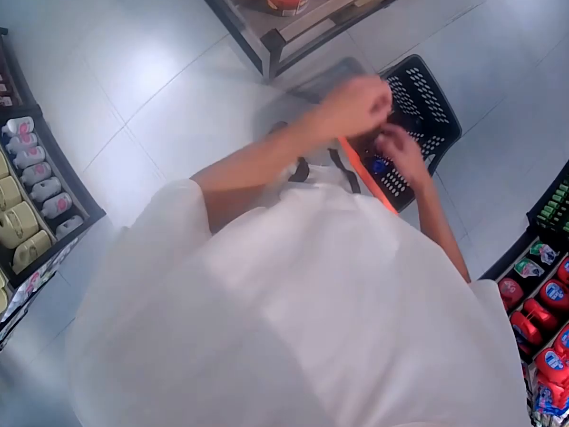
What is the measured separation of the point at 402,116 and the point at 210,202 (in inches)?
46.35

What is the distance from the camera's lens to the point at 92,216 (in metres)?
1.38

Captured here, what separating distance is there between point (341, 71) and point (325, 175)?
1.06m

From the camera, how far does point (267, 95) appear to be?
4.365ft

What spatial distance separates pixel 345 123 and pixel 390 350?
0.32 m

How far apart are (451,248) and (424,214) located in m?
0.08

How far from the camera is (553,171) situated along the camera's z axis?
1.54 m

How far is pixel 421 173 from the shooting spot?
1.609 ft

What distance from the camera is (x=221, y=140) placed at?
1394mm

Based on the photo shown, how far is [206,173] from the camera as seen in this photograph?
39.8 cm

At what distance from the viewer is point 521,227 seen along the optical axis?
5.587 ft

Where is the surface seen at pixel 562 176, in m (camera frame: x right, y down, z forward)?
(2.153, -0.193, 1.511)

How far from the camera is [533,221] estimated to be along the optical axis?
1609 millimetres

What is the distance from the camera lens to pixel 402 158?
1.638ft

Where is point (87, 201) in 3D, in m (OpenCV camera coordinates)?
(-1.085, -0.027, 1.356)

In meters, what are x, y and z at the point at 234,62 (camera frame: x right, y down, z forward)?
(-0.248, -0.703, 1.251)

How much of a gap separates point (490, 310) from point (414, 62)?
0.93 metres
